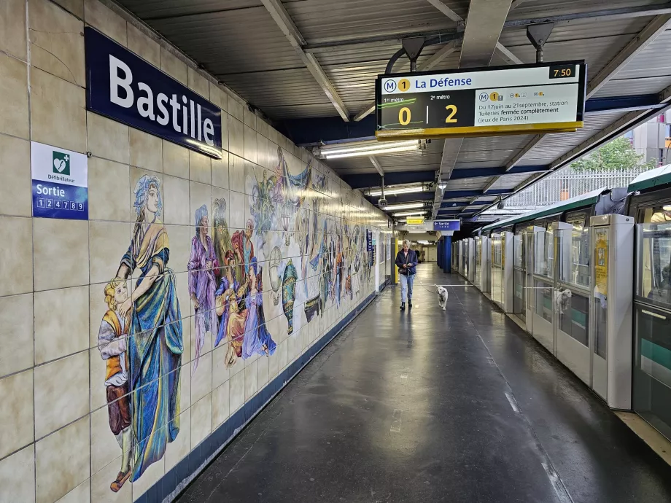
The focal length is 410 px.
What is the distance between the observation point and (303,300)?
5.82 meters

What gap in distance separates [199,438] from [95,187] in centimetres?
207

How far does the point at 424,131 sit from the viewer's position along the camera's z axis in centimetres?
324

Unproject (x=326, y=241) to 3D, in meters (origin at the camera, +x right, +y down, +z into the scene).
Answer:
(-0.16, -0.17, 7.27)

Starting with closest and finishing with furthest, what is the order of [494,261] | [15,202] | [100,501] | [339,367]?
[15,202] < [100,501] < [339,367] < [494,261]

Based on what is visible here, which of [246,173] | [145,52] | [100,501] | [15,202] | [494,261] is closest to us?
[15,202]

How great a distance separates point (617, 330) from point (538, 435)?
61.2 inches

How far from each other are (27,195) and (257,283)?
258 cm

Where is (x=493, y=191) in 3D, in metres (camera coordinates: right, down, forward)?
(4.67, -1.78, 12.14)

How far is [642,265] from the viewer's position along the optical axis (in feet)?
13.9

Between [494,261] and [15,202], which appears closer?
[15,202]

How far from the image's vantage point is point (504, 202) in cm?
1673

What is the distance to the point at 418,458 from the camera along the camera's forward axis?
11.0 ft

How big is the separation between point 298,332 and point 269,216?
180 centimetres

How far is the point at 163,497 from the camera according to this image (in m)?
2.75

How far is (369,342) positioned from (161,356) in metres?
4.92

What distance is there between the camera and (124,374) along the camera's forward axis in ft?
8.09

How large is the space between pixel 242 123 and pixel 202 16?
127cm

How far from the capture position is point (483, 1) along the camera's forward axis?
2.52 m

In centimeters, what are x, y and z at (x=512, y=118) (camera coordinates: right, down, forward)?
(134, -101, 311)

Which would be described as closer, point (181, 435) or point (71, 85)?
point (71, 85)

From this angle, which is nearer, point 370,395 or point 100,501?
point 100,501

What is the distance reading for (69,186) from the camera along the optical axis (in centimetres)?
209
